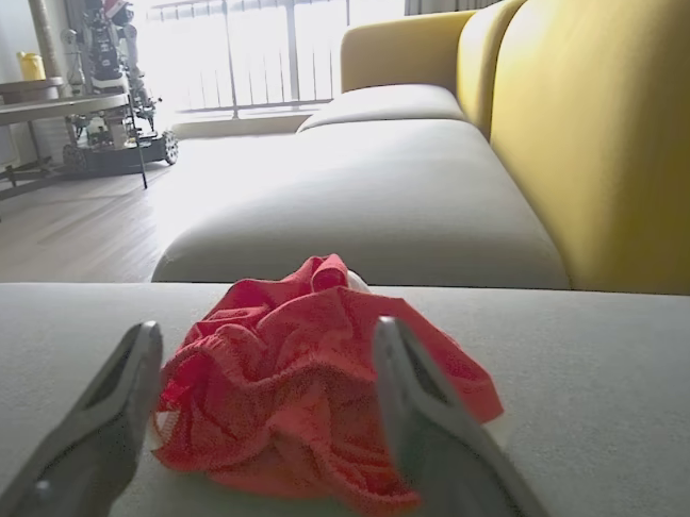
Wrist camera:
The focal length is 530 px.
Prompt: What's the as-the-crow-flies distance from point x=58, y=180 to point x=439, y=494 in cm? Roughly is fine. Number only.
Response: 336

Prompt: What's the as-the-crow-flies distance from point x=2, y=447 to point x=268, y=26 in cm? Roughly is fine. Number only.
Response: 417

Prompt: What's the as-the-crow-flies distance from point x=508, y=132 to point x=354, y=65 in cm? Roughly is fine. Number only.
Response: 187

